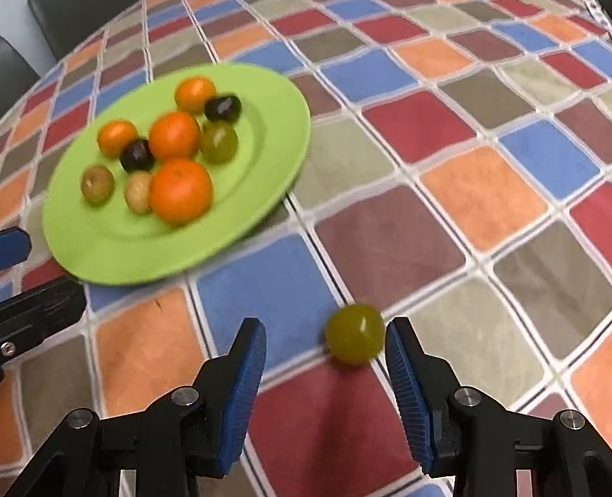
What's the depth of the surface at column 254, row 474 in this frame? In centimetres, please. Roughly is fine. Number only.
15

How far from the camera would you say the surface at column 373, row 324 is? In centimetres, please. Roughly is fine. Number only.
16

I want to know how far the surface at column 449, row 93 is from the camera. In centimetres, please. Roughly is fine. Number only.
27

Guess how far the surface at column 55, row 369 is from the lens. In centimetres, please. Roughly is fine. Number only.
19

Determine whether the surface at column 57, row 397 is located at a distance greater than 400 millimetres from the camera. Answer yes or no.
No

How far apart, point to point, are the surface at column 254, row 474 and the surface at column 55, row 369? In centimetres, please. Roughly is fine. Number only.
14

